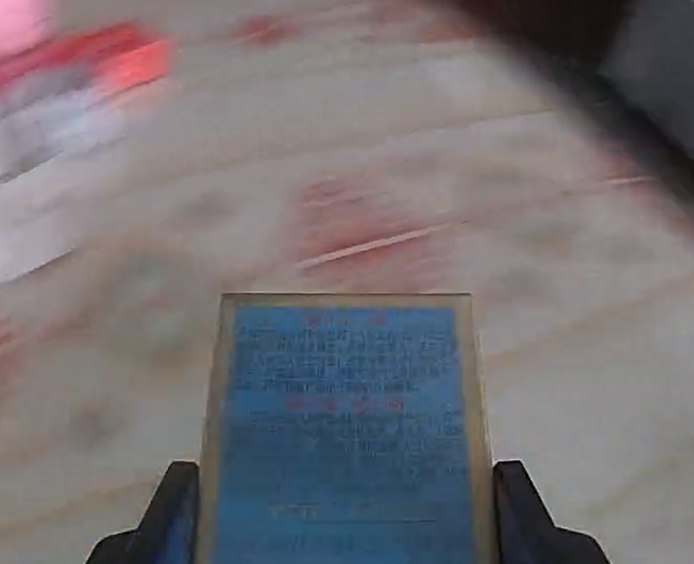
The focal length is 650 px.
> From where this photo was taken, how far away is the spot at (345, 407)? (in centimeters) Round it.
12 centimeters, roughly.
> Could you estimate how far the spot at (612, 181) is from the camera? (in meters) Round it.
Estimated at 0.35 meters.
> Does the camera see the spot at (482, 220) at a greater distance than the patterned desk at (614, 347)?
Yes
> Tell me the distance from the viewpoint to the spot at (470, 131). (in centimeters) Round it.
36 centimeters or so.
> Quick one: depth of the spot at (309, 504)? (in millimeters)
106 millimeters from the camera.
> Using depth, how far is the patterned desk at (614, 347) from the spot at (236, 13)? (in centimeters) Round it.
It's about 34 centimeters.
